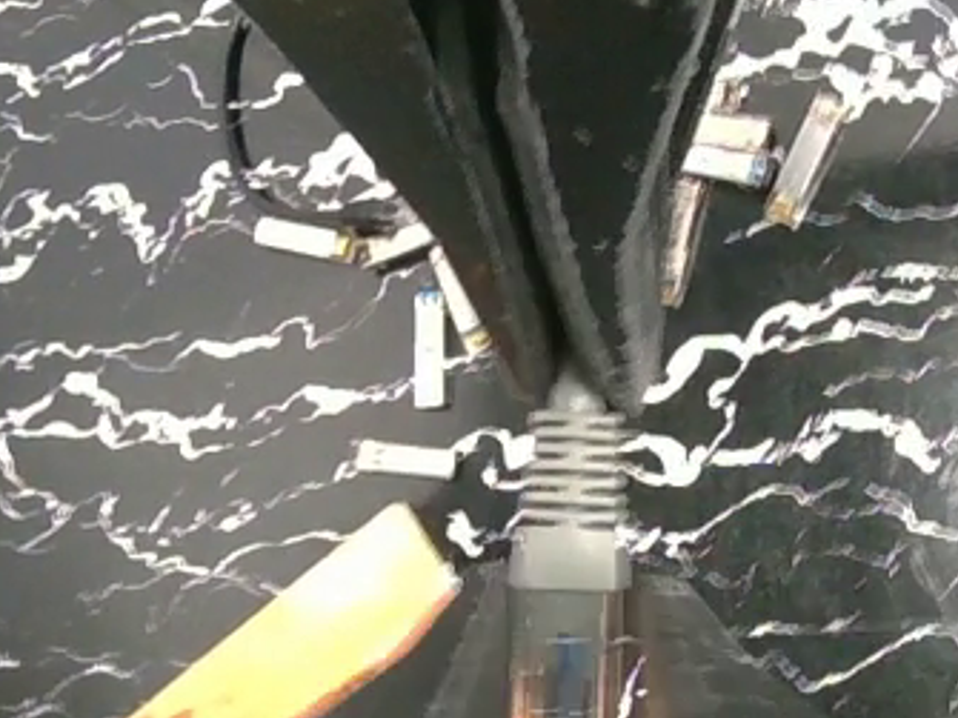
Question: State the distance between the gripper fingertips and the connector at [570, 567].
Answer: About 1.4 cm

